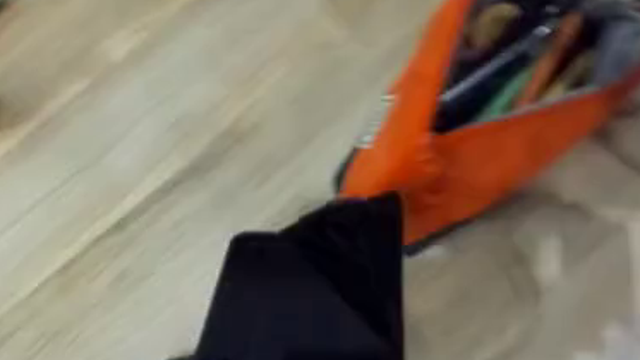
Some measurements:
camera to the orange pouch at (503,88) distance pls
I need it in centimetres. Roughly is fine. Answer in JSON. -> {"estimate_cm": 39}
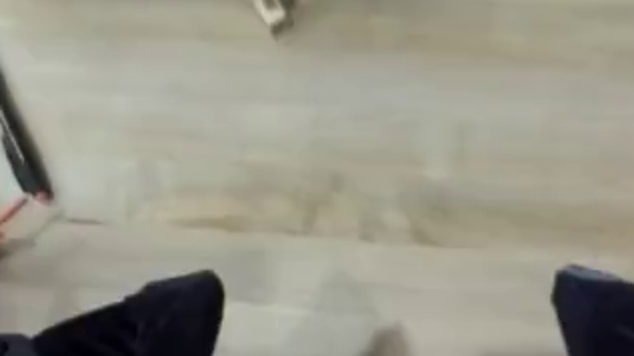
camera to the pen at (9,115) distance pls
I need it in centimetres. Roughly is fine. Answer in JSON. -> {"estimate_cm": 52}
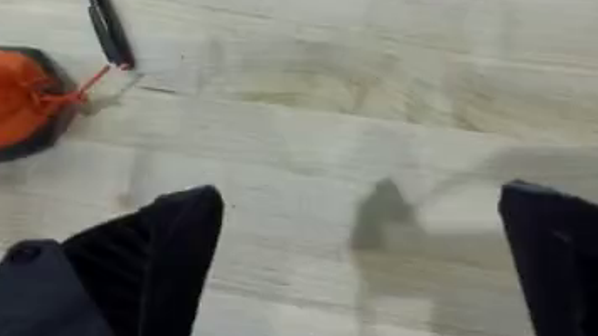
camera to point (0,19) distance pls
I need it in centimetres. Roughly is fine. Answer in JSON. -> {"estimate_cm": 50}
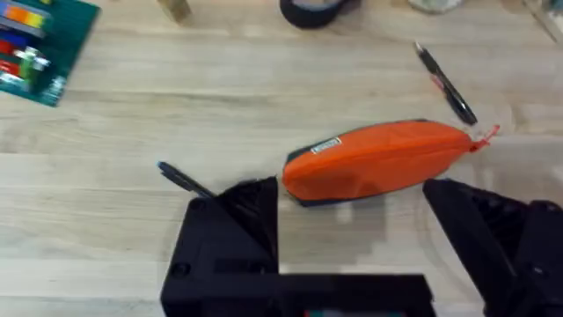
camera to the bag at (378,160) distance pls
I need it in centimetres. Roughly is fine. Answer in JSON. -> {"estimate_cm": 35}
